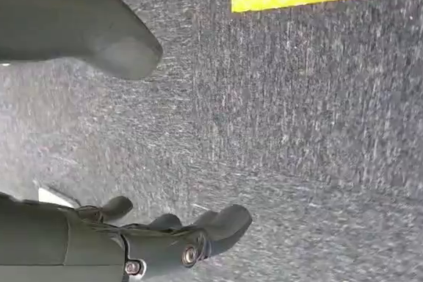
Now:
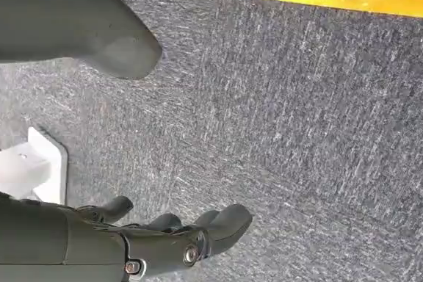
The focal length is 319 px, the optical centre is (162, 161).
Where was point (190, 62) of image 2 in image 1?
[183, 88]
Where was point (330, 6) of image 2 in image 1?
[304, 3]
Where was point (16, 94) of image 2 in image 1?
[22, 160]
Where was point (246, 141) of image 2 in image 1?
[255, 150]
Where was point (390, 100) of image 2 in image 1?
[388, 74]
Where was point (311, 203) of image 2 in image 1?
[336, 197]
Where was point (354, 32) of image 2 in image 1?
[334, 20]
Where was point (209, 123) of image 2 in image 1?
[214, 142]
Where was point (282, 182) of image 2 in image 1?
[301, 183]
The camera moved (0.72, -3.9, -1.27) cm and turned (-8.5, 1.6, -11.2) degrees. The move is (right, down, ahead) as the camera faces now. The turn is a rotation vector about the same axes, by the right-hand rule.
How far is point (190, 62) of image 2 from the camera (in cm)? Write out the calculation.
Same point in image 1: (183, 88)
Lens distortion: small
Without the rotation = (183, 88) rotated by (8.5, -1.6, 11.2) degrees = (194, 42)
Disparity in y = 42 - 62 = -20 px
Pixels from centre = 42 - 161 = -119 px
Depth = (focal length · move down - pixels from centre · move ahead) / disparity = (319 · (-3.9) - (-119) · (-1.27)) / (-20) = (-1244.1 - 151.13) / (-20) = -1395.23 / (-20) = 69.8 cm
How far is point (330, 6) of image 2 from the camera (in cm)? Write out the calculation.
Same point in image 1: (304, 3)
Lens distortion: small
Without the rotation = (304, 3) rotated by (8.5, -1.6, 11.2) degrees = (339, -25)
Disparity in y = -25 - 6 = -31 px
Pixels from centre = -25 - 161 = -186 px
Depth = (focal length · move down - pixels from centre · move ahead) / disparity = (319 · (-3.9) - (-186) · (-1.27)) / (-31) = (-1244.1 - 236.22) / (-31) = -1480.32 / (-31) = 47.8 cm
